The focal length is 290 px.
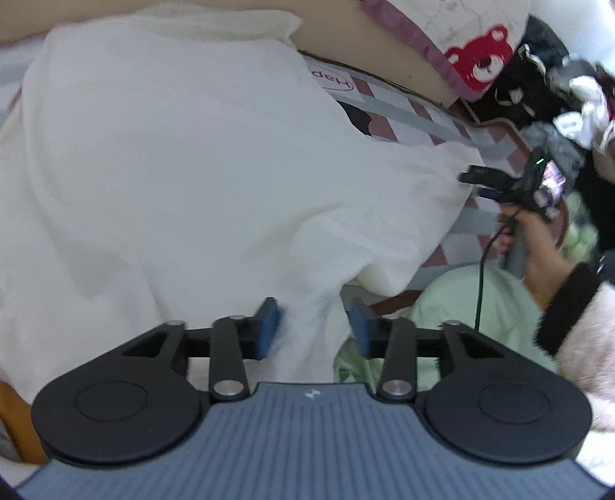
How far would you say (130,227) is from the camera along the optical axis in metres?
0.220

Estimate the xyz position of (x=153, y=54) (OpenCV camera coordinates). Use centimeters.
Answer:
(-24.5, -30.6, 31.3)

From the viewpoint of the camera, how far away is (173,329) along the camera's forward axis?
0.092 meters

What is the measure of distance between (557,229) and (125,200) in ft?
2.869

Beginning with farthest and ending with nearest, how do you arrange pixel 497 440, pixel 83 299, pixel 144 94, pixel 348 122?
1. pixel 348 122
2. pixel 144 94
3. pixel 83 299
4. pixel 497 440

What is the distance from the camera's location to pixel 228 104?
1.090 feet

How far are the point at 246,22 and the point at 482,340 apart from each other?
0.594m

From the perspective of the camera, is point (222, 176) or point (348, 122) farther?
point (348, 122)

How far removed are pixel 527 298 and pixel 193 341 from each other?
456mm

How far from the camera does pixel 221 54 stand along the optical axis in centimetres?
36.9

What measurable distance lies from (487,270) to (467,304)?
0.286ft

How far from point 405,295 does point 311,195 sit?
165 millimetres

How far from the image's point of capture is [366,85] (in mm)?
564

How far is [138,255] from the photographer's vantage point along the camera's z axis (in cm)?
21.5

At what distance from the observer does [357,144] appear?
1.336 feet

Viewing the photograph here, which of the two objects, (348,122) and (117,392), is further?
(348,122)

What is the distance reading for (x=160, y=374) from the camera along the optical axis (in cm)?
6.3

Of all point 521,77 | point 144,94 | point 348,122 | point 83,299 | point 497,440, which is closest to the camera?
point 497,440

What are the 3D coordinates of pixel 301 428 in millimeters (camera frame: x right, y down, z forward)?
(-2, 36, 51)

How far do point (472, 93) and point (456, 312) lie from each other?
2.323ft

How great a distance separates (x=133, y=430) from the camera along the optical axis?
43 mm

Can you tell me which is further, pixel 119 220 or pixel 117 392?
pixel 119 220

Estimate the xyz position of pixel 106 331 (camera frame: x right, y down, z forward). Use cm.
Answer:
(-16.1, 6.1, 17.5)
